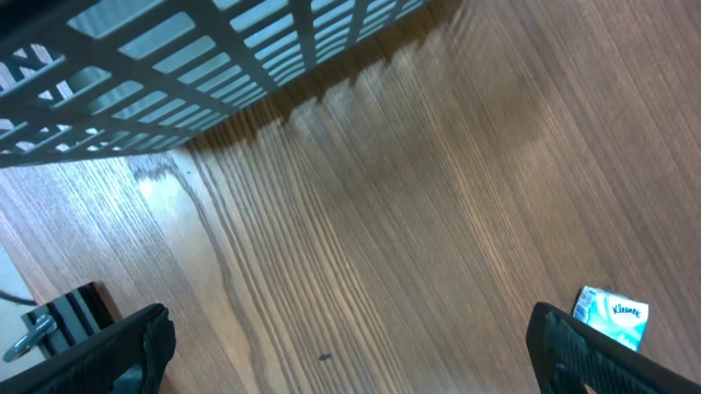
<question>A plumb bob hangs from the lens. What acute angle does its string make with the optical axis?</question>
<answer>2 deg</answer>
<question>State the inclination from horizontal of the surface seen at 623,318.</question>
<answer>2 deg</answer>
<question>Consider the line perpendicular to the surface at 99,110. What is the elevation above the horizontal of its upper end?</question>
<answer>6 deg</answer>
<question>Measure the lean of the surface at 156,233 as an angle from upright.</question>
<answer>90 deg</answer>
